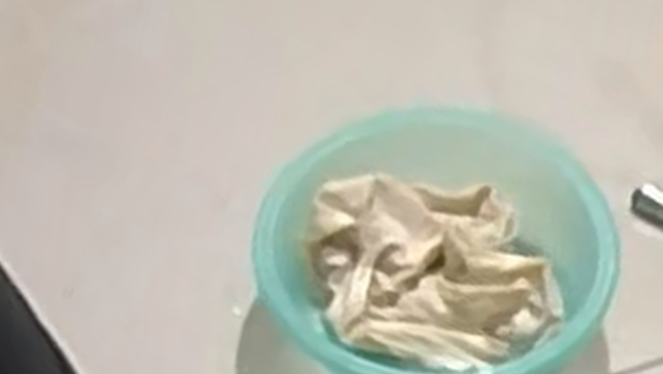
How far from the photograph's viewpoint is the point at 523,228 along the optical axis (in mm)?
1135

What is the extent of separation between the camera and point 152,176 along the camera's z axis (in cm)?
153.7

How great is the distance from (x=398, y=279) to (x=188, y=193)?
472 mm

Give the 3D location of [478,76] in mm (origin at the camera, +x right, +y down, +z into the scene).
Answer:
(144, -108, 1435)

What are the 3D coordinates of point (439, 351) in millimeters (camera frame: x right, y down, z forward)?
(80, 122, 1083)

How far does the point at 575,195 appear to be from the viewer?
3.658ft

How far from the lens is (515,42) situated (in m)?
1.41

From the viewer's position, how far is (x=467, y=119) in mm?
1136

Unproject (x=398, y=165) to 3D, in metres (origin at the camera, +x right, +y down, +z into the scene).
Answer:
(0.053, -0.017, 1.144)

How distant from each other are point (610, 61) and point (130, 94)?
1.649 ft

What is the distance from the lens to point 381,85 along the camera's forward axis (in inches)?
58.42

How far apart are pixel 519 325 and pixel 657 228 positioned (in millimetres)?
186

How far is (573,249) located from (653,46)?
32.4cm

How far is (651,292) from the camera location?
116.6cm

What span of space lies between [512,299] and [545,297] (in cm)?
2.4

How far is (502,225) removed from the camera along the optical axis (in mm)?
1137

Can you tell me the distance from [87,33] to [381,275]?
56.7 cm

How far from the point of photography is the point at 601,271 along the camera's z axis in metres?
1.07
